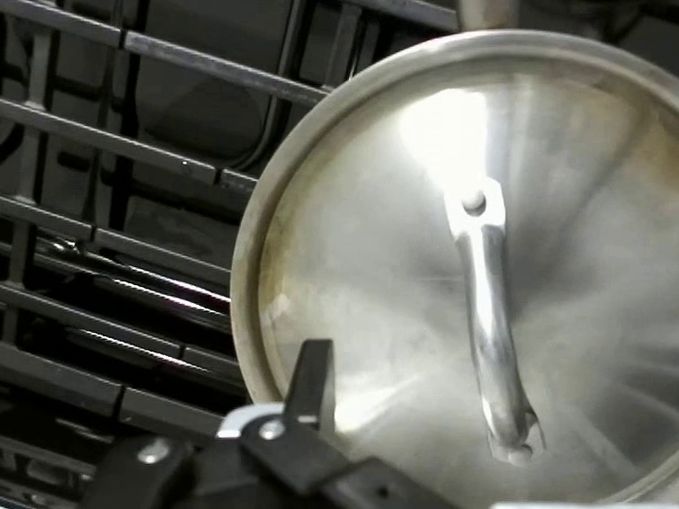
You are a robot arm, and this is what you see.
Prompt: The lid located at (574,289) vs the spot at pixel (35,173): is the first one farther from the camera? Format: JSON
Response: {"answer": false}

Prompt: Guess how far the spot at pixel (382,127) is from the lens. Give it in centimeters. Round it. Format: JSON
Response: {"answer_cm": 22}

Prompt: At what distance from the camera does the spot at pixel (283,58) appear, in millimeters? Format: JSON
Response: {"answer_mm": 333}

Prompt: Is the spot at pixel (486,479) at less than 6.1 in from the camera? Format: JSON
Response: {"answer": false}

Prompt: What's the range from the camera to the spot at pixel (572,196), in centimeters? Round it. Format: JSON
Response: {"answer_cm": 21}

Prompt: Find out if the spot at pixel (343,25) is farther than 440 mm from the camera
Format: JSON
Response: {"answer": false}

